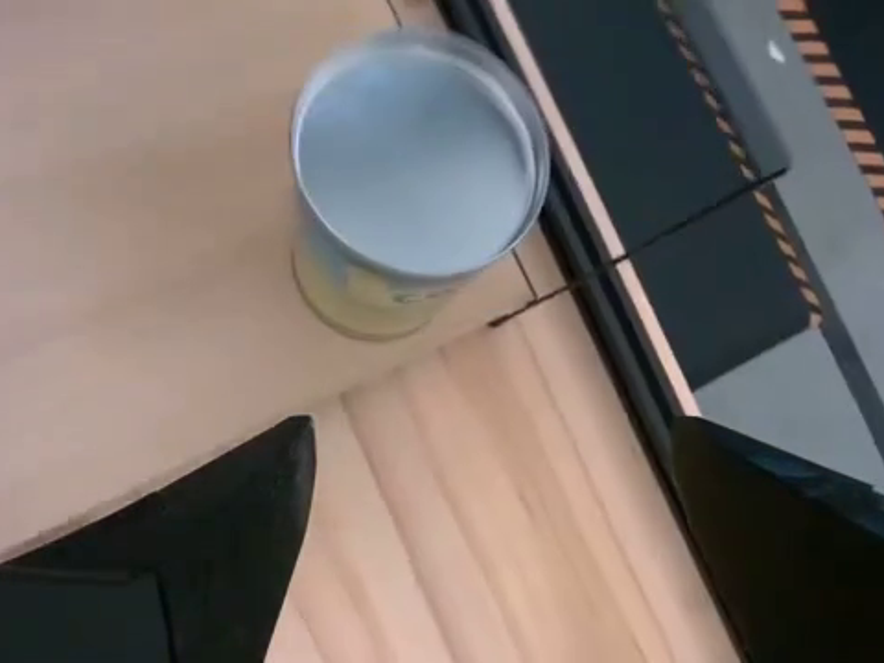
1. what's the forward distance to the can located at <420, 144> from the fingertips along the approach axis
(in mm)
69 mm
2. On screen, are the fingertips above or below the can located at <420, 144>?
below
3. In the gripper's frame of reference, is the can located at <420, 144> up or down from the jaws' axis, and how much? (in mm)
47 mm up
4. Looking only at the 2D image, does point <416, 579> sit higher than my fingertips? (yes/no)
no
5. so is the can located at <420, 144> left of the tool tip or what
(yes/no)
yes
